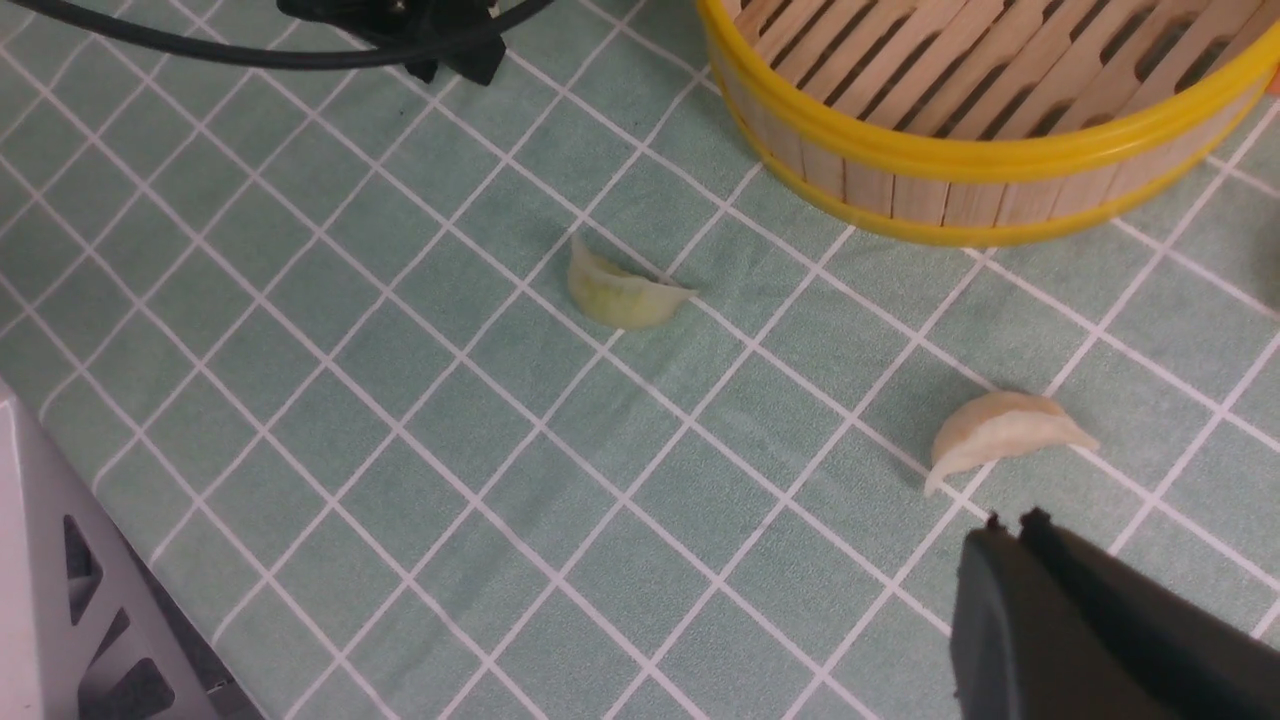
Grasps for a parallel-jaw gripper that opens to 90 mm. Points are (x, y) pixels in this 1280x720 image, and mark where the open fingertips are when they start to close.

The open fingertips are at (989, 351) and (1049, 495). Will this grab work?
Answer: Yes

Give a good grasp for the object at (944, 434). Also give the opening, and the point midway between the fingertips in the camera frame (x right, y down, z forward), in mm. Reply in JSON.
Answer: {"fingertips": [[976, 371], [1018, 485]], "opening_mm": 43, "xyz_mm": [121, 18, 325]}

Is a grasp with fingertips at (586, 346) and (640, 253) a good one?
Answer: Yes

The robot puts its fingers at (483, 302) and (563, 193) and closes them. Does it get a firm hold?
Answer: No

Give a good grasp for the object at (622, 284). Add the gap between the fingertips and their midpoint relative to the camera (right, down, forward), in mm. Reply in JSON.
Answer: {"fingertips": [[583, 344], [640, 253]], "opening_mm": 45, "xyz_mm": [-19, -32, 371]}

